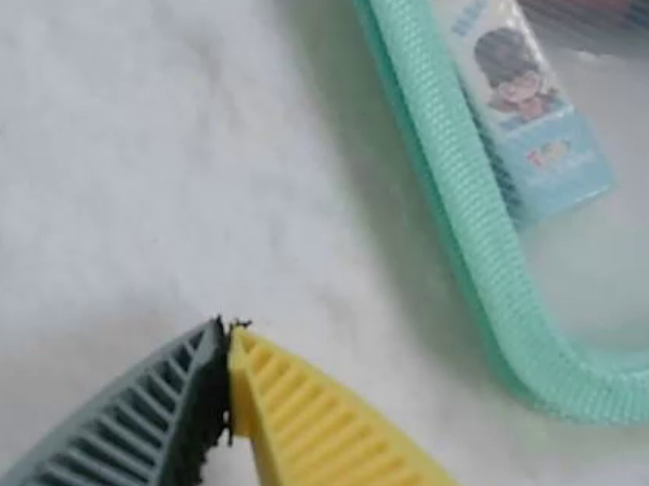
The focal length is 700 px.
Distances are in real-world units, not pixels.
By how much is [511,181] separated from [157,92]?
0.083 m

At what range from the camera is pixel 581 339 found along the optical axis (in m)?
0.147

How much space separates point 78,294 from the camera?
0.154 metres

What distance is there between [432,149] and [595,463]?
0.232ft

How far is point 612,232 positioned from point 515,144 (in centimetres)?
2.8

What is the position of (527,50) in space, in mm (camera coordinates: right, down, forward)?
(43, -41, 154)

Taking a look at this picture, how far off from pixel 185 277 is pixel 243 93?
45 mm

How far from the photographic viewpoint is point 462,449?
0.146 m

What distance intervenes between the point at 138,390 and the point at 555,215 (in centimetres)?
9.3

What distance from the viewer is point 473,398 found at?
0.148 m

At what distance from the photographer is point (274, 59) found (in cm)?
16.3

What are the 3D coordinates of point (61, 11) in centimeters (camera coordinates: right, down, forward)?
(-6.4, -5.7, 16.6)

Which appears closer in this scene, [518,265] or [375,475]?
[375,475]

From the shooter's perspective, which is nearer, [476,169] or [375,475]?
[375,475]

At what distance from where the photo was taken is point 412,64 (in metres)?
0.143

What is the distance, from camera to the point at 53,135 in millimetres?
161

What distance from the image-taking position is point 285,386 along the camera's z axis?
0.372ft

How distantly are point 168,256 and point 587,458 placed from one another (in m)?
0.097

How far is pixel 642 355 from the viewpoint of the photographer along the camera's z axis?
0.476 ft

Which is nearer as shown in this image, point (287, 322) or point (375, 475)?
point (375, 475)

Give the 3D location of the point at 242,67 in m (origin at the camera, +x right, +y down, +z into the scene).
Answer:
(-0.019, -0.041, 0.163)
